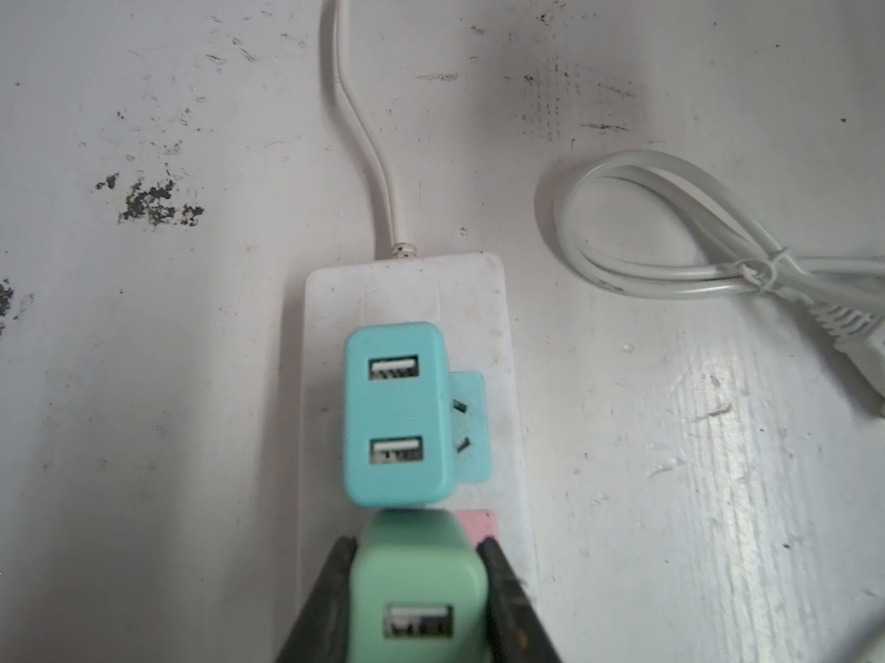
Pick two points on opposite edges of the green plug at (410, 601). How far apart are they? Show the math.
True span ≈ 2.4 cm
Edge pixels: (350, 601), (486, 601)
Apparent span = 486 - 350 = 136 px
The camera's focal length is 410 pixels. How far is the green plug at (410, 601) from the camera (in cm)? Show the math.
Distance = focal length * true span / apparent span = 410 * 2.4 / 136 = 7.2 cm
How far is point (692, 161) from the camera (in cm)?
18.4
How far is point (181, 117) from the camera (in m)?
0.227
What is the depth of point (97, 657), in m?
0.162
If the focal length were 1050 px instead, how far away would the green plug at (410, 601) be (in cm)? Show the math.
Distance = focal length * true span / apparent span = 1050 * 2.4 / 136 = 18.5 cm
